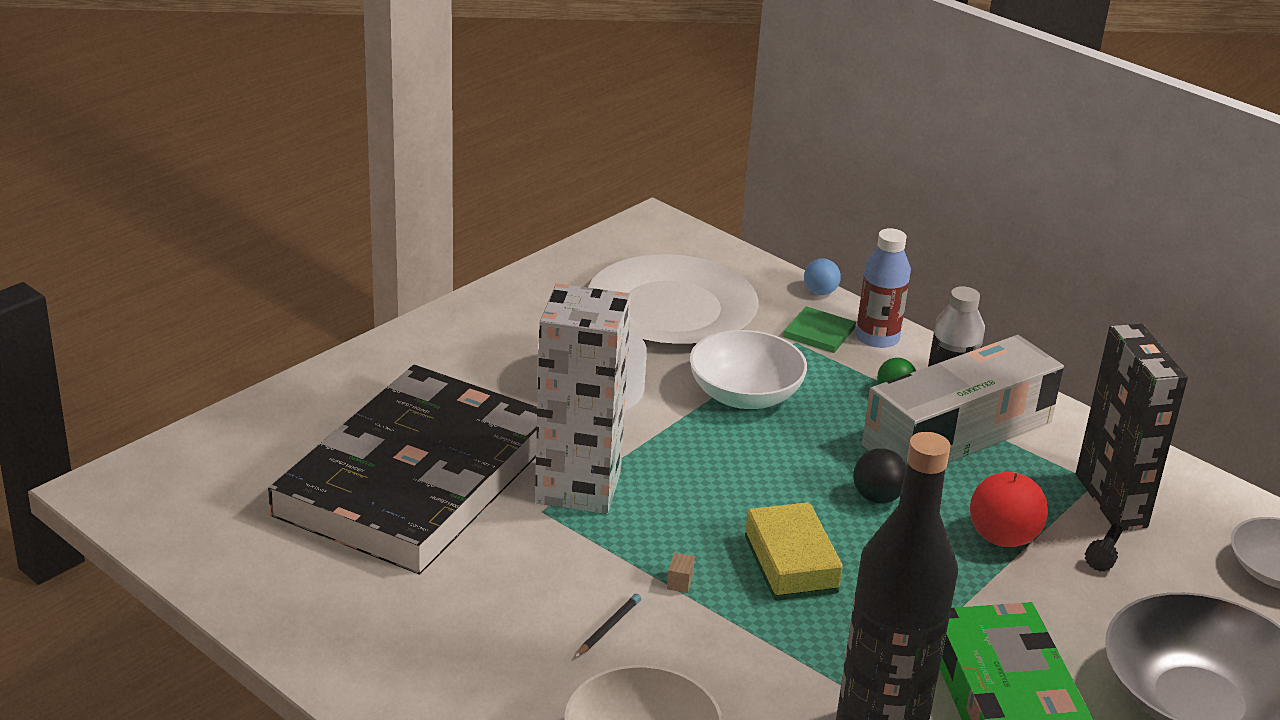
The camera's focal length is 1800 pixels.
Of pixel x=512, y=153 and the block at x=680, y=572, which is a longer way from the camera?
Pixel x=512, y=153.

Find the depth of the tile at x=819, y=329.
Approx. 202 cm.

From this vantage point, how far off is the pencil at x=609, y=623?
Approx. 159 cm.

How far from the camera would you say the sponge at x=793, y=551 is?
Approx. 165 cm.

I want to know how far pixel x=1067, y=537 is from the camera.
Approx. 174 cm.

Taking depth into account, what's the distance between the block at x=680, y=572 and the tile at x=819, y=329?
Approx. 48 cm.

